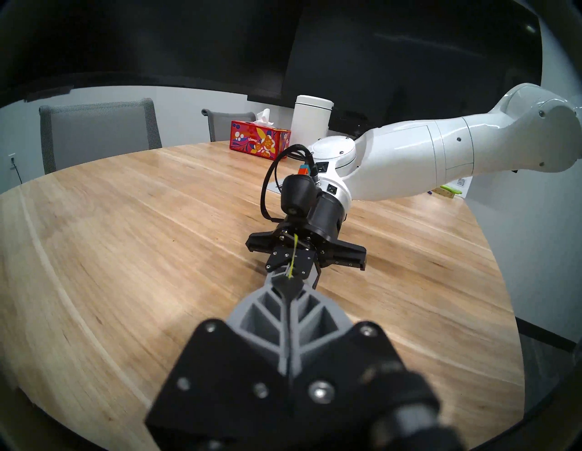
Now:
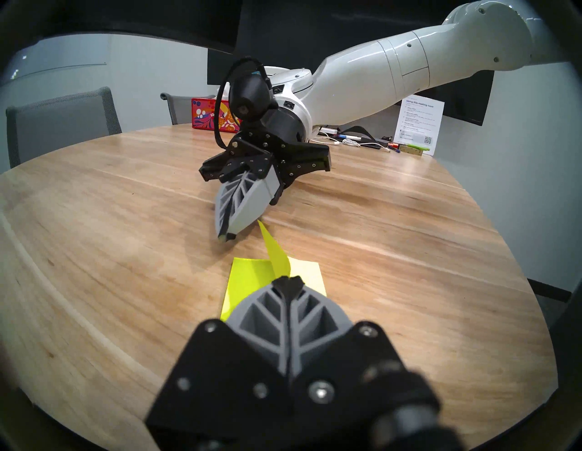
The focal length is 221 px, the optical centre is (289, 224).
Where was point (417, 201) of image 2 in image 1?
[442, 269]
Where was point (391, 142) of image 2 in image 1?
hidden
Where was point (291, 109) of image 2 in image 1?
[334, 194]
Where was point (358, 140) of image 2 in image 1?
hidden
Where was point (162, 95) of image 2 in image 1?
[203, 111]
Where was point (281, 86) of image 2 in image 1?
[326, 163]
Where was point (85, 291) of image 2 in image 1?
[136, 359]
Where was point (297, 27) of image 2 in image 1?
[340, 53]
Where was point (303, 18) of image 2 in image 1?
[347, 44]
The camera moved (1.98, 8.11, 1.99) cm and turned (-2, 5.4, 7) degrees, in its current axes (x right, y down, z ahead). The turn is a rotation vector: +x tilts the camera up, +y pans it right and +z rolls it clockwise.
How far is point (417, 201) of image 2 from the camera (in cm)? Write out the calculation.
Same point in image 1: (442, 269)
Lens distortion: too large to triangulate
Estimated depth: about 40.2 cm
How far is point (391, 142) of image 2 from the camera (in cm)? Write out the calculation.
Same point in image 1: hidden, so can't triangulate
Estimated depth: about 102.8 cm
